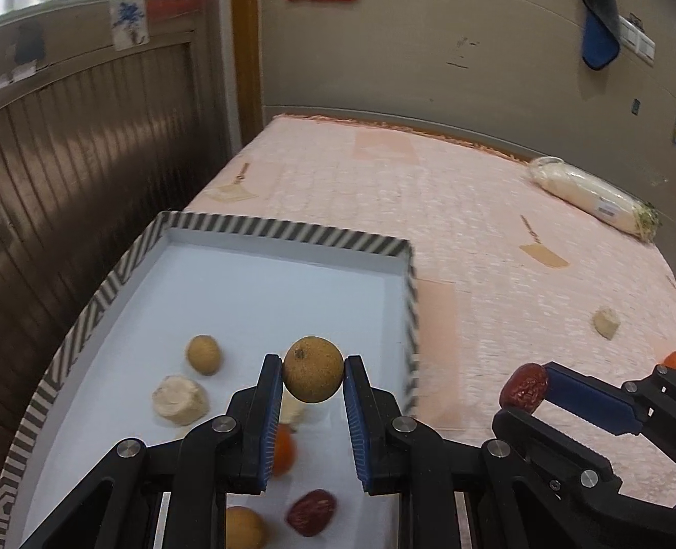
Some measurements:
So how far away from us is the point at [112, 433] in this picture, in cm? The point at [112, 433] sits about 14.3 cm away.
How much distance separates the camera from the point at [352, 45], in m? Roughly 0.585 m from the viewpoint.
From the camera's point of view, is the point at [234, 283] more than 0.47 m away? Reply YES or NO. NO
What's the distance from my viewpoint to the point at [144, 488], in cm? The point at [144, 488] sits about 5.2 cm away.
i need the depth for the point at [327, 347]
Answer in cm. The camera is 11.5 cm from the point at [327, 347].
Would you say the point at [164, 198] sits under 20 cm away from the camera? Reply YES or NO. NO
